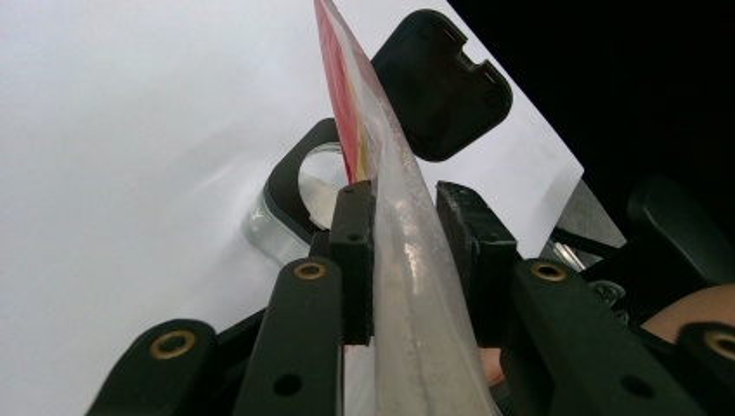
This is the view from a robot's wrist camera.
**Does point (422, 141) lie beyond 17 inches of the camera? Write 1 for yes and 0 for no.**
0

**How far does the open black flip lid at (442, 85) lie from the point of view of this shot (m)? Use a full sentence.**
The depth of the open black flip lid at (442, 85) is 0.198 metres.

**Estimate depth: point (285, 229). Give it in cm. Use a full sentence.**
Point (285, 229) is at a depth of 21.1 centimetres.

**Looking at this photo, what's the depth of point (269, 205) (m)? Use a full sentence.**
From the lens, point (269, 205) is about 0.205 metres away.

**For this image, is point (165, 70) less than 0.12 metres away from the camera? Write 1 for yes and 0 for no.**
0

